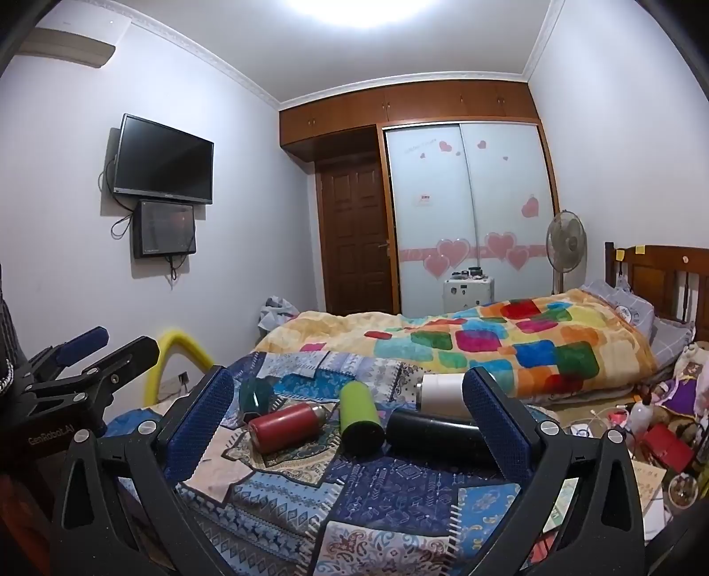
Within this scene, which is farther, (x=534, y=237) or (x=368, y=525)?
(x=534, y=237)

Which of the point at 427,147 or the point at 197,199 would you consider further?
the point at 427,147

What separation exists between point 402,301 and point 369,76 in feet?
7.090

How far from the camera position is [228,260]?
1.796 m

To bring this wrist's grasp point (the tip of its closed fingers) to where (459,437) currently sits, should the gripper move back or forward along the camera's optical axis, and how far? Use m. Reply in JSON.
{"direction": "forward", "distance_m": 0.176}

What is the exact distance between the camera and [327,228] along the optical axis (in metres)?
3.124

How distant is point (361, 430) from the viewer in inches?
14.15

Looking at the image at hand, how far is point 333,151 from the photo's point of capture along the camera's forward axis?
9.082ft

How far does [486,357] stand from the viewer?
76.1 cm

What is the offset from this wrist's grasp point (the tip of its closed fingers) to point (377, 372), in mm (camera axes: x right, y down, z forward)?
(84, 180, 605)

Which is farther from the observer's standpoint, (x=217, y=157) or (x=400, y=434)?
(x=217, y=157)

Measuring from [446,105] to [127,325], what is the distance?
2847 millimetres

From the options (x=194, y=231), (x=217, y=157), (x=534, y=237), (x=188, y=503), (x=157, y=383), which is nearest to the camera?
(x=188, y=503)

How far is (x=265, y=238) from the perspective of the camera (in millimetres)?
2254

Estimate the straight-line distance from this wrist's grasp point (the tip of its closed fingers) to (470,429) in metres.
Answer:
0.280

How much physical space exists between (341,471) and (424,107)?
8.685 feet

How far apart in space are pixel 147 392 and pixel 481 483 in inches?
57.83

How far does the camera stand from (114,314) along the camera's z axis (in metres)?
0.948

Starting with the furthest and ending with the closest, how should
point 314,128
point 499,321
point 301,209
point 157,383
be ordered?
point 301,209 → point 314,128 → point 157,383 → point 499,321

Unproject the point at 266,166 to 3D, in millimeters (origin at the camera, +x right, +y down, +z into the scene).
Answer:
(-729, -1165, 2252)

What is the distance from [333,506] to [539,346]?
817 millimetres

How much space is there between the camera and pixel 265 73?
1.753 metres

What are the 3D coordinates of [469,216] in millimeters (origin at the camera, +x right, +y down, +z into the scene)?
(1031, -653, 2073)

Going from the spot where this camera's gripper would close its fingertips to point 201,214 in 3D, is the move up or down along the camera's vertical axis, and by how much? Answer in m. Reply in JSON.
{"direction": "up", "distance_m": 0.548}

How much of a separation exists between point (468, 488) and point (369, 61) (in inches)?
105.52

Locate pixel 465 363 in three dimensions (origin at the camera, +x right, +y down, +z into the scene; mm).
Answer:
(356, 209, 746)

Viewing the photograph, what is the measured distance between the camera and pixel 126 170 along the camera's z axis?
89.4 cm
